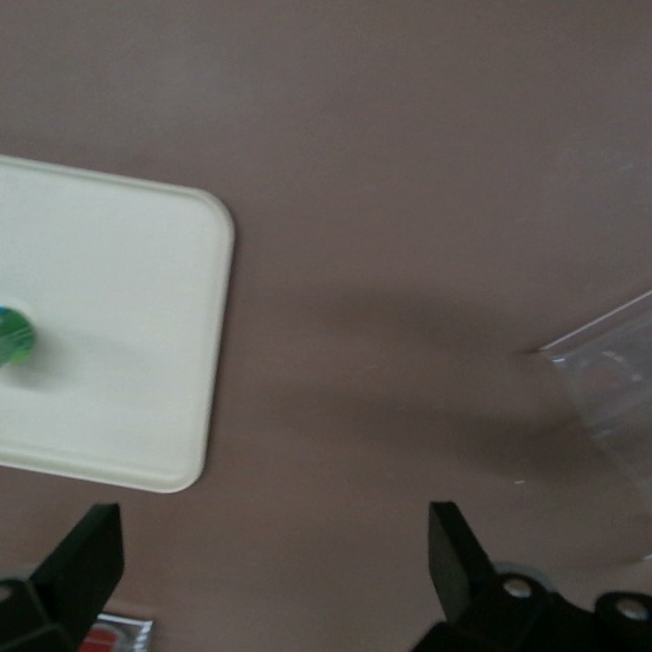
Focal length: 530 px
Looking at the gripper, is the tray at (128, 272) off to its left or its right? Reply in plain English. The side of the gripper that the tray at (128, 272) is on is the left.
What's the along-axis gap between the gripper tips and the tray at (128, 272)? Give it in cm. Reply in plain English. Projected onto the approach axis, the distance from the fingertips to the tray at (128, 272) comes to 28.3 centimeters.
